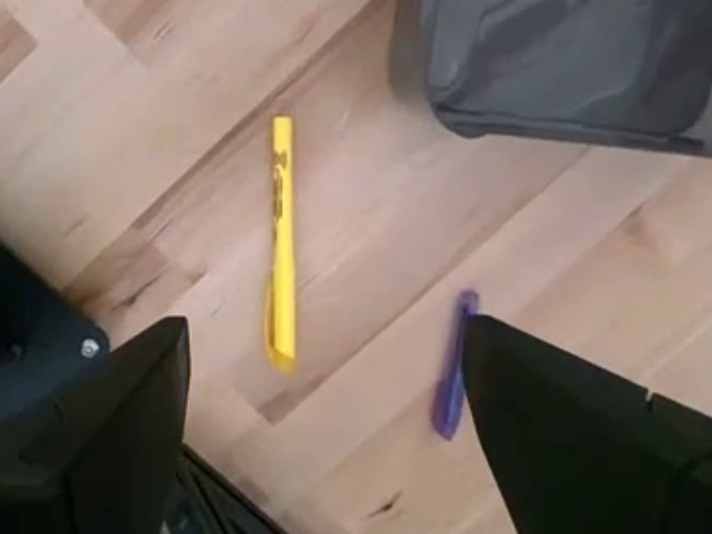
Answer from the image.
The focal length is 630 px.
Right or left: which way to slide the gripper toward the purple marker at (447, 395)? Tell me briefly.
Right.

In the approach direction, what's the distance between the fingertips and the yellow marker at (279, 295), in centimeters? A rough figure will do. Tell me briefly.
Looks like 21cm.

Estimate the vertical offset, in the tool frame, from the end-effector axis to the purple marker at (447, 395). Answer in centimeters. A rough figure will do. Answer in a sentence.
Move the gripper 15cm down.

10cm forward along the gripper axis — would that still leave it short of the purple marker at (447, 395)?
Yes.

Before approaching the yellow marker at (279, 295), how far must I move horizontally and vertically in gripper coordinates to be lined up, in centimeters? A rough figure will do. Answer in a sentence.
The gripper should go 1cm left and 9cm down.

